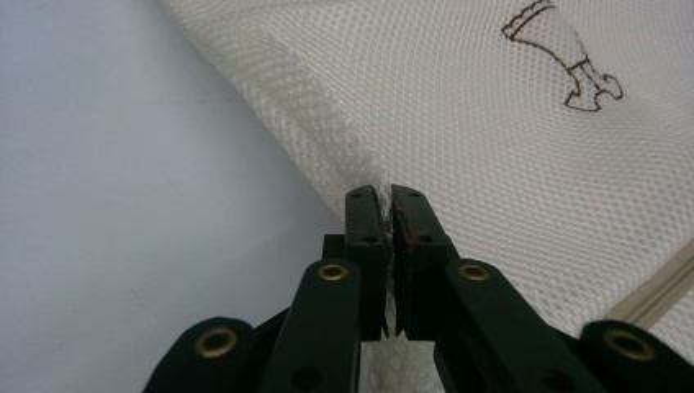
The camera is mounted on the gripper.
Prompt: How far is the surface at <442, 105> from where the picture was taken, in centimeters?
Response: 18.1

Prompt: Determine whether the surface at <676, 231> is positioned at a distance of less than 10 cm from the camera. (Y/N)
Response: N.

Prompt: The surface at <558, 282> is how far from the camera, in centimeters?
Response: 13.0

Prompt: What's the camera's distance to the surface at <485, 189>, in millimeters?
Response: 164

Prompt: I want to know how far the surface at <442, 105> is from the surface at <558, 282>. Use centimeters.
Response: 9.8

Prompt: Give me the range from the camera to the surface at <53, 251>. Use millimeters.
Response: 133

